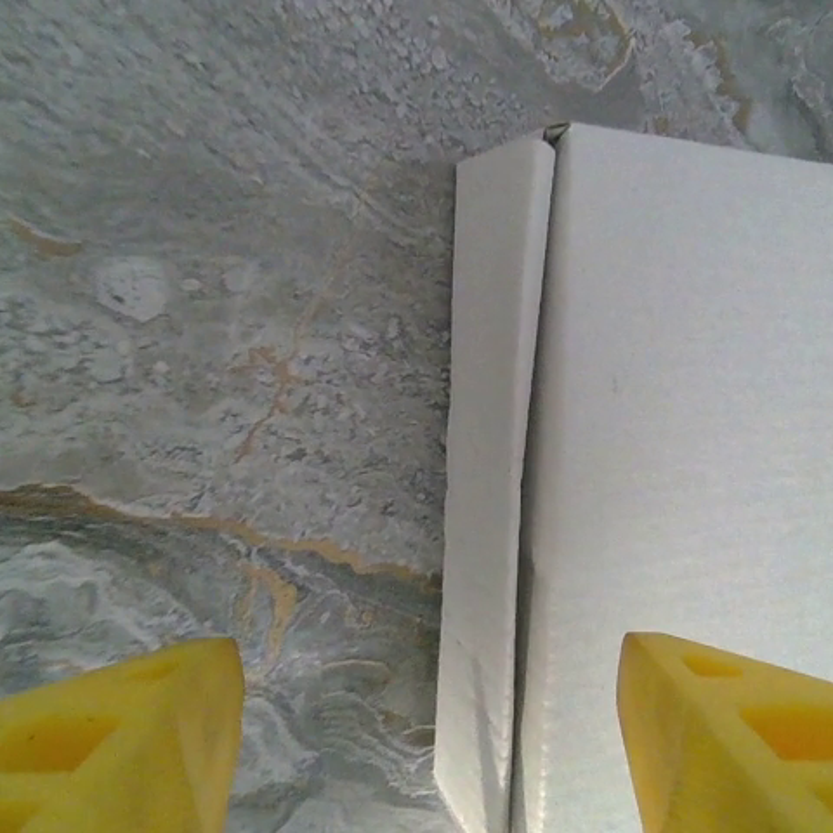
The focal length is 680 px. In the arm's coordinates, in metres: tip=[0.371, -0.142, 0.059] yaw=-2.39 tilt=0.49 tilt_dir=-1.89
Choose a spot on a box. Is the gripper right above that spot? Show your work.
Box: pixel (708, 417)
Spot straight below the gripper: (331, 553)
Gap right in the image ≈ 0.058 m
Gap up in the image ≈ 0.029 m
Image right, in the arm's axes = (cos(yaw), sin(yaw)) = (cos(-2.39), sin(-2.39)) = (-0.731, -0.683)
Image up, in the arm's axes = (-sin(yaw), cos(yaw)) = (0.683, -0.731)
Move = gap right × image right + gap up × image up = 0.058 × (-0.731, -0.683) + 0.029 × (0.683, -0.731) = (-0.023, -0.061) m
New position = tip + move = (0.371, -0.142) + (-0.023, -0.061) = (0.348, -0.203) m
Distance to move = √((-0.023)² + (-0.061)²) = 0.065 m
Lined up (within 0.02 m)? 0.065 ≥ 0.02, so no
